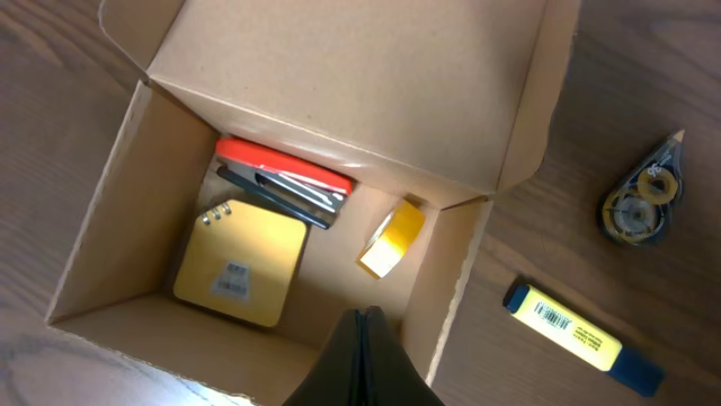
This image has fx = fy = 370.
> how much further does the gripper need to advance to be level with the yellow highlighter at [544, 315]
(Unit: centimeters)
13.2 centimeters
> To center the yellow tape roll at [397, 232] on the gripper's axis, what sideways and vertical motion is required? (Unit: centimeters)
Right 2.5 centimeters / down 4.4 centimeters
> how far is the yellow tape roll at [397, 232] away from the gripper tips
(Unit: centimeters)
14.2 centimeters
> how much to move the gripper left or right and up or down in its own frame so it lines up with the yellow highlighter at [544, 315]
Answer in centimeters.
Right 13.3 centimeters / down 11.1 centimeters
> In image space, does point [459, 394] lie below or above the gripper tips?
Below
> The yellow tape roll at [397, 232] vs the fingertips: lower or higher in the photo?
Higher
